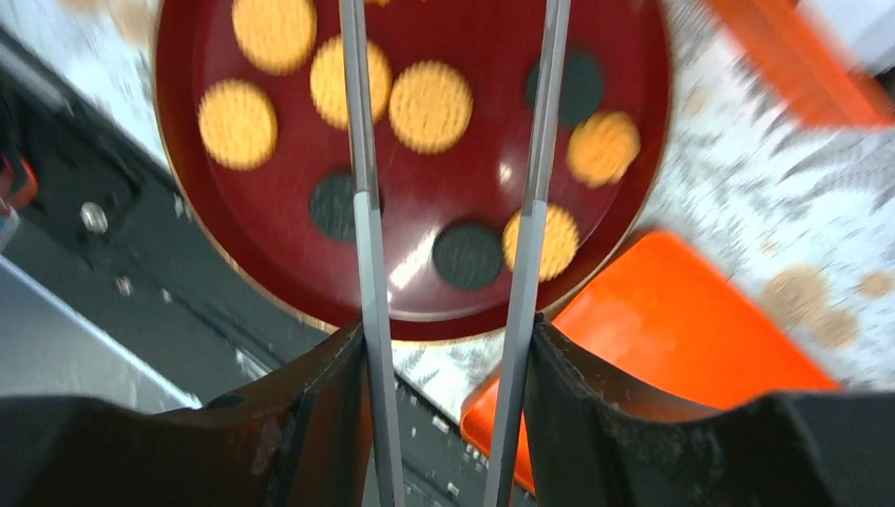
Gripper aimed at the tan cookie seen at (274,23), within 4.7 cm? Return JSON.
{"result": false}
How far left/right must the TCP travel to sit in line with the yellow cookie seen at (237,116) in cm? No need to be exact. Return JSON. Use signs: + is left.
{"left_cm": 13}
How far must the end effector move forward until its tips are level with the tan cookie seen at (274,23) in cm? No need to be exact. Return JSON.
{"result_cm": 19}
